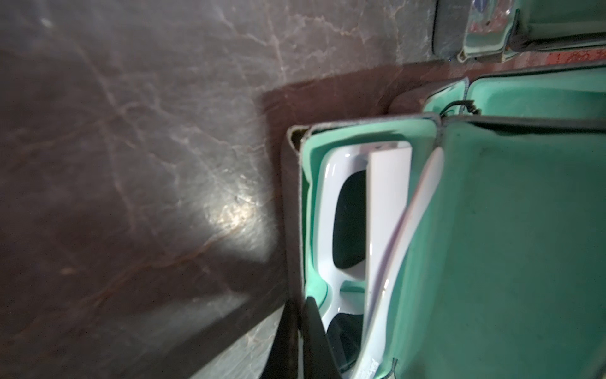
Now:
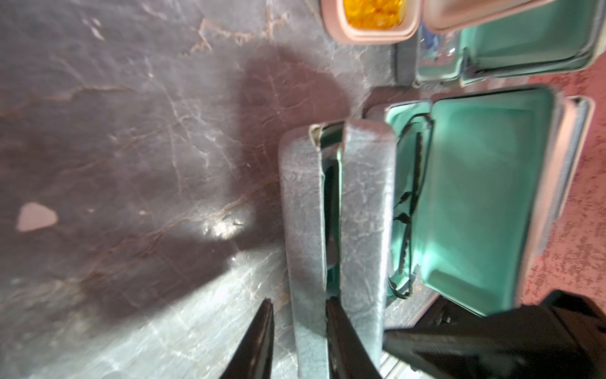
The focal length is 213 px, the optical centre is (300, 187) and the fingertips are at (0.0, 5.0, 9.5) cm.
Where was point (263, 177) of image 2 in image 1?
[265, 191]
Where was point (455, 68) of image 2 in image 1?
[502, 37]
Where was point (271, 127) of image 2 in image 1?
[276, 118]
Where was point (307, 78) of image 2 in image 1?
[328, 43]
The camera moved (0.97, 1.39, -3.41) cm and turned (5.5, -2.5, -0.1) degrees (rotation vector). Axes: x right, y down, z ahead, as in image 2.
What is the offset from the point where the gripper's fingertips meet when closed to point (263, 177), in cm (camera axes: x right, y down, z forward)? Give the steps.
Match in image 1: (265, 191)
Lens distortion: small
Without the rotation = (265, 191) rotated by (-5.5, 2.5, 0.1) degrees = (274, 211)
Disparity in y = 211 - 177 = 34 px
Pixels from centre = 211 - 187 = 24 px
Depth = (focal length * move down - pixels from centre * move ahead) / disparity = (213 * 1.39 - 24 * (-3.41)) / 34 = (296.07 - (-81.84)) / 34 = 377.91 / 34 = 11.1 cm
Right of the camera = (x - centre x) * depth / focal length = (263 - 300) * 11.1 / 213 = -1.9 cm
Down from the camera = (y - centre y) * depth / focal length = (177 - 187) * 11.1 / 213 = -0.5 cm
Offset = (right, down, depth) - fingertips = (-1.9, -0.5, 11.1) - (0.0, 5.0, 9.5) = (-1.9, -5.5, 1.6) cm
Between the fingers? no
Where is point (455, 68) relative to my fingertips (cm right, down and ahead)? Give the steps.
Match in image 1: (502, 37)
Lens distortion: small
Without the rotation = (502, 37) rotated by (-5.5, 2.5, 0.1) degrees = (507, 61)
Disparity in x = 507 - 455 = 52 px
Pixels from centre = 507 - 300 = 207 px
Depth = (focal length * move right - pixels from centre * move ahead) / disparity = (213 * 0.97 - 207 * (-3.41)) / 52 = (206.61 - (-705.87)) / 52 = 912.48 / 52 = 17.5 cm
Right of the camera: about 12.8 cm
Down from the camera: about -9.2 cm
Offset = (right, down, depth) - fingertips = (12.8, -9.2, 17.5) - (0.0, 5.0, 9.5) = (12.8, -14.2, 8.0) cm
Between the fingers? no
